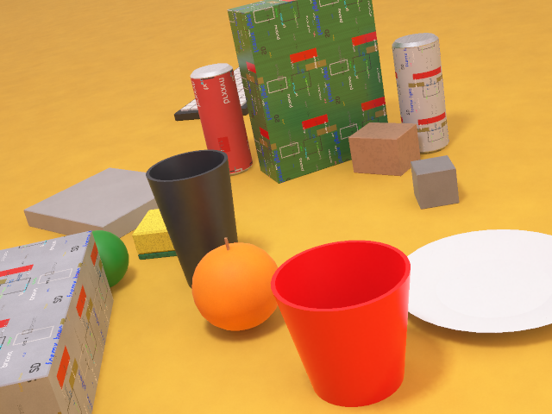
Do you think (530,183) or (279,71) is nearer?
(530,183)

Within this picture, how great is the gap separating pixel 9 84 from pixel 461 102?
48.62 inches

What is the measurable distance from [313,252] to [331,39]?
0.40m

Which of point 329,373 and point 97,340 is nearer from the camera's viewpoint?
point 329,373

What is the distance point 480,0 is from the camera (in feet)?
5.56

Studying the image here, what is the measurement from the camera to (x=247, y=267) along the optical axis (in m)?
0.56

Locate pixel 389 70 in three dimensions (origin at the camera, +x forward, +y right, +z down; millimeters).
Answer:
(1267, 195, -235)

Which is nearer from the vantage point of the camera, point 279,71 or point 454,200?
point 454,200

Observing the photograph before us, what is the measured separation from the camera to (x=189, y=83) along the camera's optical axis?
146.8 cm

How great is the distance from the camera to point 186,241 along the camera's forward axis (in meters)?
0.64

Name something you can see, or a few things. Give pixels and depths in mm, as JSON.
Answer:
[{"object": "cup", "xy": [349, 337], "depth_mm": 450}]

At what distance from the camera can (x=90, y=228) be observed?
0.81 meters

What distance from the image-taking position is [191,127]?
117.1 centimetres

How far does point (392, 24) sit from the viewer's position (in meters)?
1.63

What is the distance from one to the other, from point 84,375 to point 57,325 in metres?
0.05

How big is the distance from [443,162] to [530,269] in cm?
17.9

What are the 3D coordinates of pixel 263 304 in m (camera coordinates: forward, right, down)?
(0.567, -0.010, 0.075)

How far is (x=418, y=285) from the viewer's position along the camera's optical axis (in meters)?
0.59
